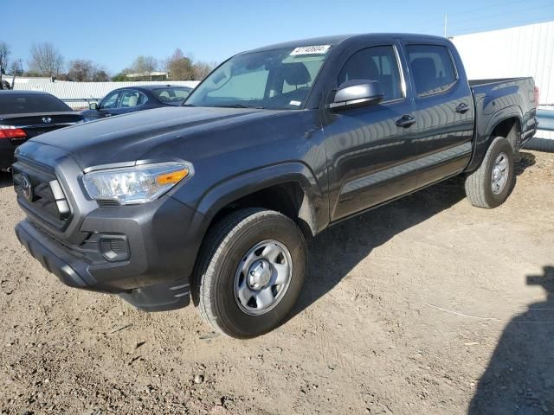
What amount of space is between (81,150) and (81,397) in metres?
1.32

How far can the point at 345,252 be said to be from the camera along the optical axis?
12.7 feet

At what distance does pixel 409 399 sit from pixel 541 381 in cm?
73

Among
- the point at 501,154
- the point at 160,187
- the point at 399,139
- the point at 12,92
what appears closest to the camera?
the point at 160,187

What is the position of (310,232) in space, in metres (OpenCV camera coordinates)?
(0.23, 0.17, 2.90)

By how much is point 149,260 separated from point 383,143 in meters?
2.00

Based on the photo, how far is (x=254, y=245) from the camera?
8.05 ft

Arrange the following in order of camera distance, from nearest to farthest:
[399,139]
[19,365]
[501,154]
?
[19,365] < [399,139] < [501,154]

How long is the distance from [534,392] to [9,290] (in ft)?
12.0

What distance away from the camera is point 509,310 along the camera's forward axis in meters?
2.84

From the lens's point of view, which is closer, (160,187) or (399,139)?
(160,187)

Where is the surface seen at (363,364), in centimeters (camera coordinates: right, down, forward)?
(50, 91, 240)

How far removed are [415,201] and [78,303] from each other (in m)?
4.03

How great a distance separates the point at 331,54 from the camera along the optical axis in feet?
9.96

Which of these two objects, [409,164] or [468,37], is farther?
[468,37]

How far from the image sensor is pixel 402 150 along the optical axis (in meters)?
3.39

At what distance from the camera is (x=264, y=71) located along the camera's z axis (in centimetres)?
336

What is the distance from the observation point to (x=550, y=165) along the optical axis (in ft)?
21.7

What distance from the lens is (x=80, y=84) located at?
3325cm

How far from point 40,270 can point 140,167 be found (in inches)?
89.5

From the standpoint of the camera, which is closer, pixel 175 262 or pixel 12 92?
pixel 175 262

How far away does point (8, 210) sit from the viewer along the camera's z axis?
539 cm

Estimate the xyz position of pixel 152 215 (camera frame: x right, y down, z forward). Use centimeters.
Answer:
(-61, 4, 202)
